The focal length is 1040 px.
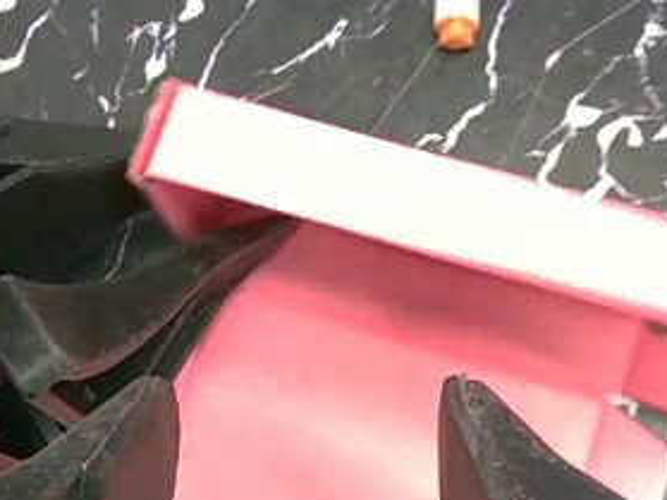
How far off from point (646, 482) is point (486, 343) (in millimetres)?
59

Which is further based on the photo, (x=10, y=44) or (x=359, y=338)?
(x=10, y=44)

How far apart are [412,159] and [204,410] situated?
114 millimetres

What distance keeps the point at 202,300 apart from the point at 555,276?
102mm

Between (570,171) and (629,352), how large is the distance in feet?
0.185

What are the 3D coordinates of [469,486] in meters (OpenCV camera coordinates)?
(0.015, 0.026, 0.112)

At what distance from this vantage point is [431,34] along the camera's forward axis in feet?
1.048

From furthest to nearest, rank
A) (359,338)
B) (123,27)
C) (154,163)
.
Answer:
(123,27), (359,338), (154,163)

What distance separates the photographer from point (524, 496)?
9.4 cm

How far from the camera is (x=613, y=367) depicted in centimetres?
29.2

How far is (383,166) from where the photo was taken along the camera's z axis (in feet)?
0.740

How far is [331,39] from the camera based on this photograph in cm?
32.2

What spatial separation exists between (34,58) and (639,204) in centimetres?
19.1

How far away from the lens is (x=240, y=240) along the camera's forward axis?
275 mm

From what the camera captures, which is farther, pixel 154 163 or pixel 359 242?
pixel 359 242

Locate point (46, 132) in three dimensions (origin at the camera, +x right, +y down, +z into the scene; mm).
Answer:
(-69, -28, 254)

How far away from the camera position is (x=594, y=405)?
0.955ft

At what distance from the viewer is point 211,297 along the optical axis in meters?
0.287

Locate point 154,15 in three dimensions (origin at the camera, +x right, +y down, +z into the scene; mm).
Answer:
(-56, -73, 328)

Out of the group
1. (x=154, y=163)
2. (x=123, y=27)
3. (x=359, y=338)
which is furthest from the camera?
(x=123, y=27)

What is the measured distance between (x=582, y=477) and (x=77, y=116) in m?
0.253

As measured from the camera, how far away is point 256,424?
0.298 m
